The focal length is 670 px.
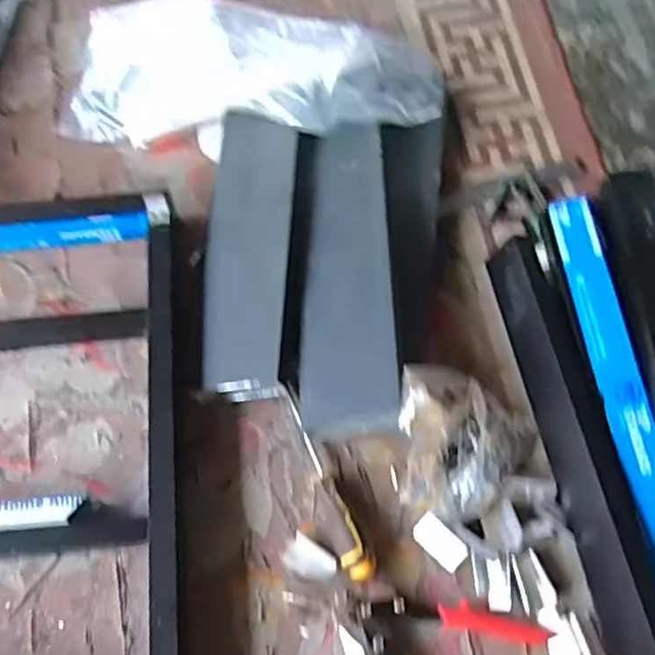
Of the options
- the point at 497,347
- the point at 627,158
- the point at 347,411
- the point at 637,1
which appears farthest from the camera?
the point at 637,1

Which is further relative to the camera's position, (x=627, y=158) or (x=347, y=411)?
(x=627, y=158)

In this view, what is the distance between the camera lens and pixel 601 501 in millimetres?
596

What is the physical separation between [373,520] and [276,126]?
0.459m

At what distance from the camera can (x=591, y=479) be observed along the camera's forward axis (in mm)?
608

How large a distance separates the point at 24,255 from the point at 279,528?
0.440m

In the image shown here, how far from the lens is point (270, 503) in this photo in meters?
0.648

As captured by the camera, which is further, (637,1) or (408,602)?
(637,1)

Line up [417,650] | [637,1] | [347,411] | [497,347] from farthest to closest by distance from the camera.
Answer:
[637,1]
[497,347]
[347,411]
[417,650]

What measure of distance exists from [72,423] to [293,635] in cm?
31.8

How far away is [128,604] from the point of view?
23.43 inches

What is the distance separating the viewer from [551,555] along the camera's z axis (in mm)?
616

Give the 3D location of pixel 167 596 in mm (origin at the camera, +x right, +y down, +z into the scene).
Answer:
(-140, 235, 551)

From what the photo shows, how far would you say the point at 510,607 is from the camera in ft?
1.903

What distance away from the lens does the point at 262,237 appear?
752 mm

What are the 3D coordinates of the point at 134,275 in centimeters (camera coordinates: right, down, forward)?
(-22.4, -5.4, 79.9)

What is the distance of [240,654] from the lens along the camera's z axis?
1.879 feet

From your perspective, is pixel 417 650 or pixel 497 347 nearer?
pixel 417 650

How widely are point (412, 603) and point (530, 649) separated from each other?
0.368 feet

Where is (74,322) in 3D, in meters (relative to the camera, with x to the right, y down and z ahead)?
(-0.281, -0.001, 0.757)

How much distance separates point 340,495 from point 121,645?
0.820 ft

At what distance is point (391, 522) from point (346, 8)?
0.696 metres

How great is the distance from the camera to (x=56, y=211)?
32.93 inches
